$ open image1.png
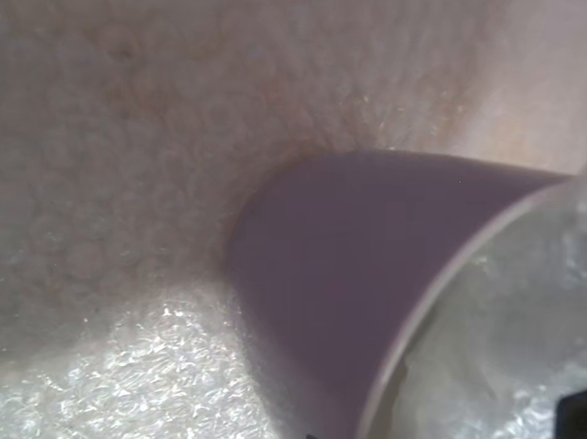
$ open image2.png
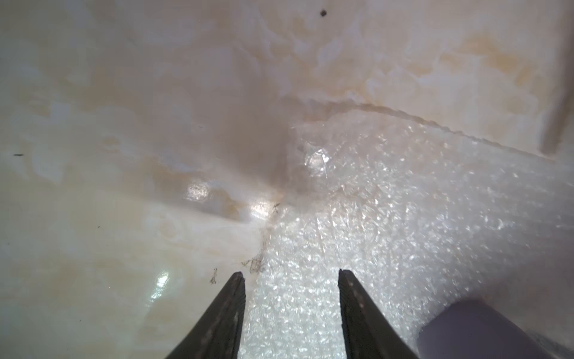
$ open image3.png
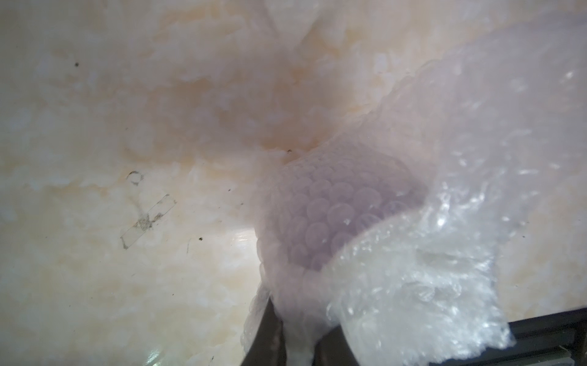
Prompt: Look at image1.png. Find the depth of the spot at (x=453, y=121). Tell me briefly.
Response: About 16.9 centimetres from the camera.

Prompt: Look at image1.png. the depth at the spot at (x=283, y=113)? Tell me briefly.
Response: That's 13.8 centimetres.

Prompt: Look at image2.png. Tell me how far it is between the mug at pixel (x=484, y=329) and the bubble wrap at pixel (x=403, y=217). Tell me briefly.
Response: approx 10.6 centimetres

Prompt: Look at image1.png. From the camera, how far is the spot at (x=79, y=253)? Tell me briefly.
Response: It's roughly 11.9 centimetres from the lens.

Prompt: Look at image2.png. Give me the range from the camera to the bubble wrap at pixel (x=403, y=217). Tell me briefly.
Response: Estimated at 13.4 centimetres.

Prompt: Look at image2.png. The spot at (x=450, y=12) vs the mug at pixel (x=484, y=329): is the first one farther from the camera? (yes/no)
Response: no

